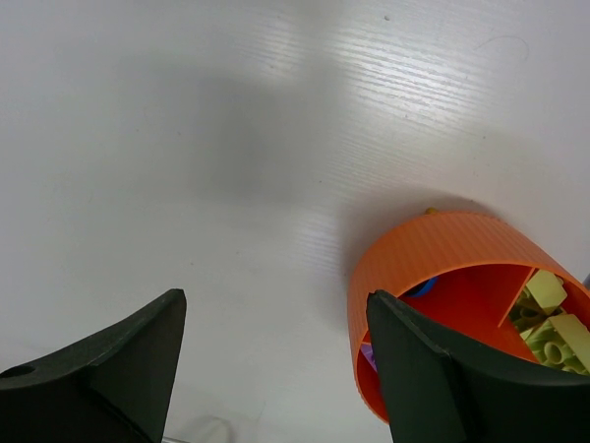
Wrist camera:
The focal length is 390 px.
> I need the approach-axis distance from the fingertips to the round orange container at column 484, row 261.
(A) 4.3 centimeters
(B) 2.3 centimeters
(A) 4.3 centimeters
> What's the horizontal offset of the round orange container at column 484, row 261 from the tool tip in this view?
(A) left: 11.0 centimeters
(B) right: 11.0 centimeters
(B) right: 11.0 centimeters
